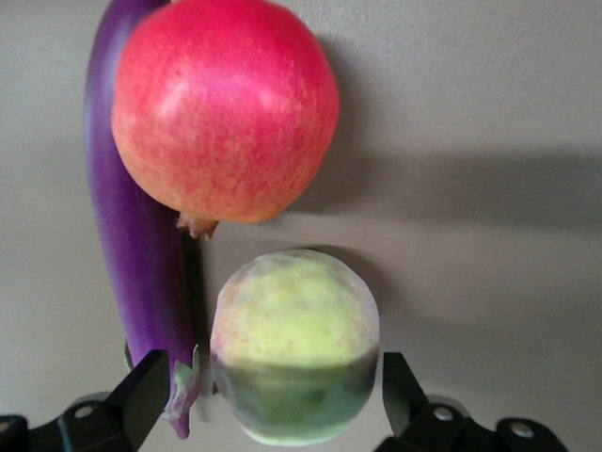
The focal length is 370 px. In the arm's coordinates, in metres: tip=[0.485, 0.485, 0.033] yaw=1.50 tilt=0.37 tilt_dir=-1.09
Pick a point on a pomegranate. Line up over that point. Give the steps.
Pomegranate: at (227, 104)
Where the gripper would land: (279, 360)
Gap right in the picture ≈ 0.002 m
Gap up in the picture ≈ 0.108 m
Picture right, in the arm's axes = (cos(yaw), sin(yaw)) = (cos(1.50), sin(1.50)) = (0.071, 0.997)
Picture up, in the arm's axes = (-sin(yaw), cos(yaw)) = (-0.997, 0.071)
Move = gap right * picture right + gap up * picture up = 0.002 * (0.071, 0.997) + 0.108 * (-0.997, 0.071) = (-0.108, 0.010) m
Goal = tip + move = (0.485, 0.485) + (-0.108, 0.010) = (0.377, 0.495) m
Distance to move = sqrt((-0.108)^2 + 0.010^2) = 0.108 m
Lined up before moving (within 0.02 m)? 0.108 >= 0.02, so no
